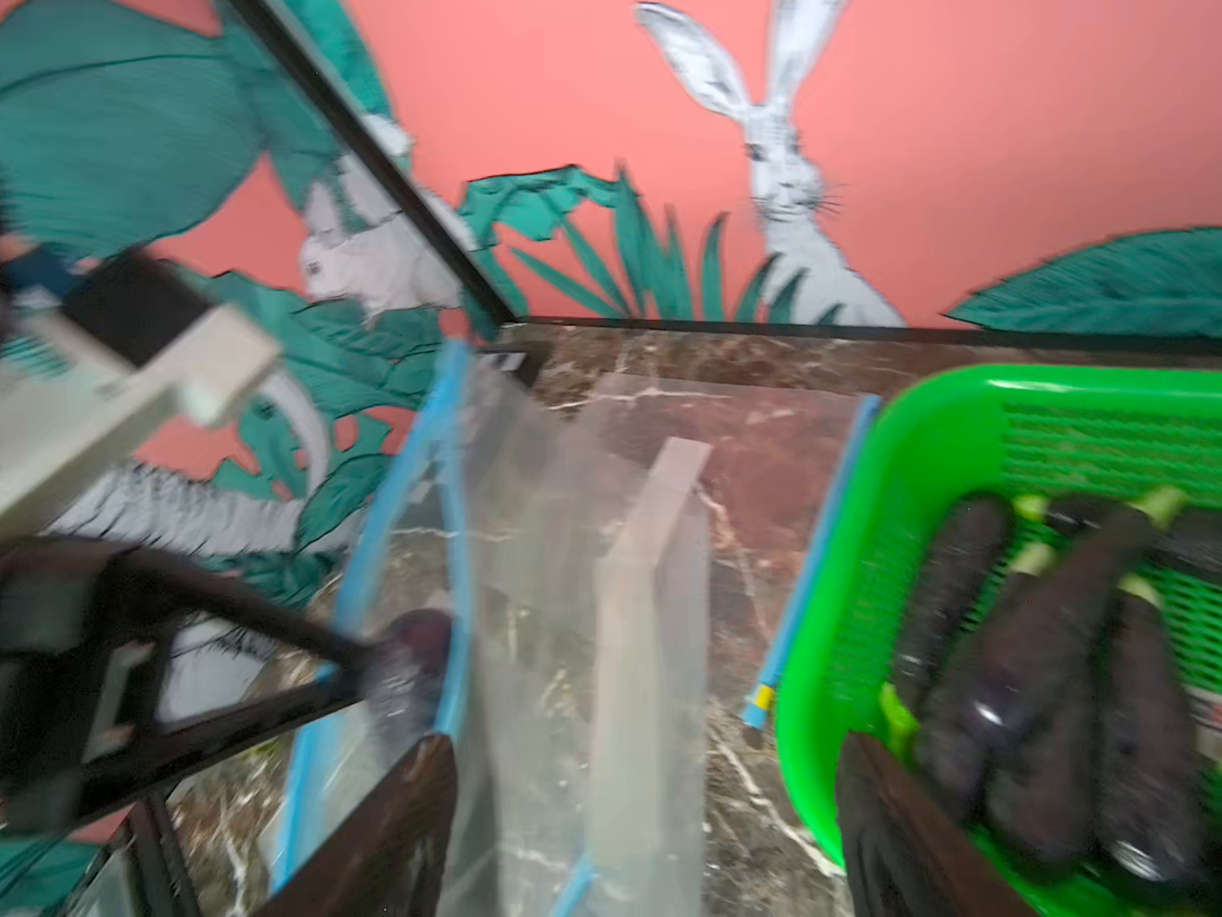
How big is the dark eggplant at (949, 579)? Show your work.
Actual size: about 12.5 cm
Opposite edges: (892, 683), (996, 495)
Apparent size = sqrt((996 - 892)^2 + (683 - 495)^2) = 215 px
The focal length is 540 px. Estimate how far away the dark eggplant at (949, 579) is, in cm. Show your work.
Depth = focal length * actual size / apparent size = 540 * 12.5 / 215 = 31.4 cm
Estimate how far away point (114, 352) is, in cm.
15.0
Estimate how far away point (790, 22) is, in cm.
37.0
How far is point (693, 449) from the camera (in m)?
0.53
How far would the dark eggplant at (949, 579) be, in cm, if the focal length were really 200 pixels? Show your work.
Depth = focal length * actual size / apparent size = 200 * 12.5 / 215 = 11.6 cm
